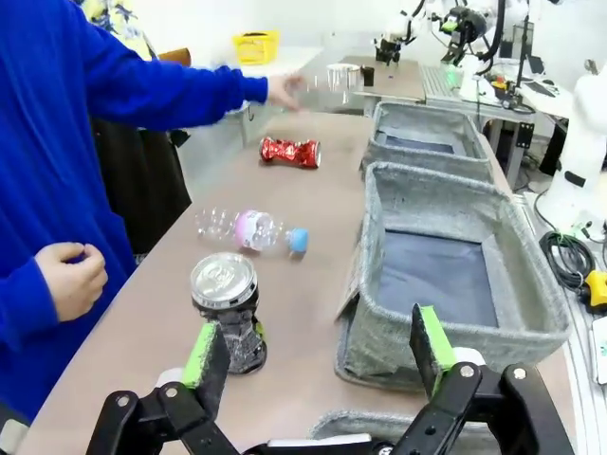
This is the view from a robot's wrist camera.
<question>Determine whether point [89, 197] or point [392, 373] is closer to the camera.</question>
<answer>point [392, 373]</answer>
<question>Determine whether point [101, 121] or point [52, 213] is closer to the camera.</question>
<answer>point [52, 213]</answer>
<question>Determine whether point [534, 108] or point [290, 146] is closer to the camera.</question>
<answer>point [290, 146]</answer>
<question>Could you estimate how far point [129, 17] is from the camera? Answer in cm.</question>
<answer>approx. 74.6 cm</answer>
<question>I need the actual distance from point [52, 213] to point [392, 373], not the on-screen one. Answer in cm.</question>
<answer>approx. 42.6 cm</answer>
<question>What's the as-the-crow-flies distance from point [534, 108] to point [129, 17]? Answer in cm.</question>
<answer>approx. 184.0 cm</answer>
